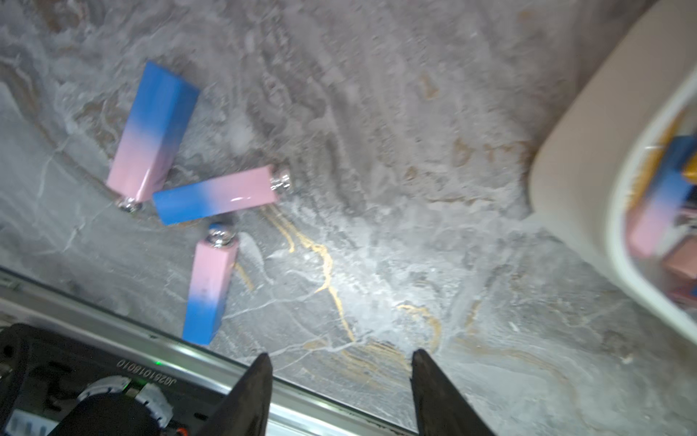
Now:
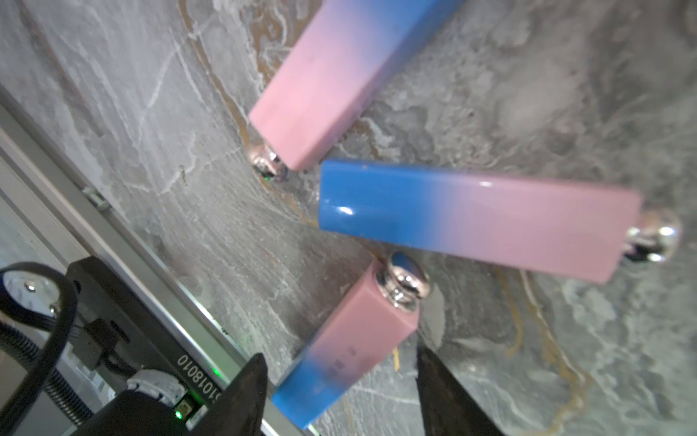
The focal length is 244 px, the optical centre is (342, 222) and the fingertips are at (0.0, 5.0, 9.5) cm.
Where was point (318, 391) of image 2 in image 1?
[202, 313]
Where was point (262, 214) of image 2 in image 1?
[141, 235]
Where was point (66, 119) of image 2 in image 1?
out of view
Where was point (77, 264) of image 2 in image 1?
[5, 333]
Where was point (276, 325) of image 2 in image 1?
[177, 300]
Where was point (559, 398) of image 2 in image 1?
[320, 262]
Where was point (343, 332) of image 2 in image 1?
[200, 273]
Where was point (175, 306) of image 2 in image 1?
[102, 327]
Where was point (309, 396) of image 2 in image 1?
[199, 320]
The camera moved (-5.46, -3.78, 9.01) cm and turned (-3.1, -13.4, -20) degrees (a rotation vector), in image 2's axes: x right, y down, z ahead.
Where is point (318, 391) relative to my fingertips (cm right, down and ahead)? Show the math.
In image 1: (202, 313)
Lens distortion: small
Corrected for the turn = (202, 313) rotated by (3.1, 13.4, 20) degrees = (253, 252)
Shift in y = 252 − 391 = -139 px
Pixels from centre = 252 − 222 = 30 px
Depth = (focal length × move down − pixels from centre × move ahead) / shift = (244 × (-3.78) − 30 × 9.01) / (-139) = (-922.32 − 270.3) / (-139) = -1192.62 / (-139) = 8.6 cm
Right of the camera ≈ -0.8 cm
Down from the camera ≈ 5.5 cm
Offset = (right, down, depth) − fingertips = (-0.8, 5.5, 8.6) − (0.0, 5.0, 9.5) = (-0.8, 0.5, -0.9) cm
Between the fingers? yes
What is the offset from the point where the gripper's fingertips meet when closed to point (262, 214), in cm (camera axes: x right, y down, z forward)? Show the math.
In image 1: (141, 235)
Lens distortion: small
Corrected for the turn = (141, 235) rotated by (3.1, 13.4, 20) degrees = (229, 170)
Shift in y = 170 − 214 = -44 px
Pixels from centre = 170 − 222 = -52 px
Depth = (focal length × move down − pixels from centre × move ahead) / shift = (244 × (-3.78) − (-52) × 9.01) / (-44) = (-922.32 − (-468.52)) / (-44) = -453.8 / (-44) = 10.3 cm
Right of the camera = (x − centre x) × depth / focal length = (262 − 342) × 10.3 / 244 = -3.4 cm
Down from the camera = (y − centre y) × depth / focal length = (214 − 222) × 10.3 / 244 = -0.3 cm
Offset = (right, down, depth) − fingertips = (-3.4, -0.3, 10.3) − (0.0, 5.0, 9.5) = (-3.4, -5.3, 0.8) cm
Between the fingers? no
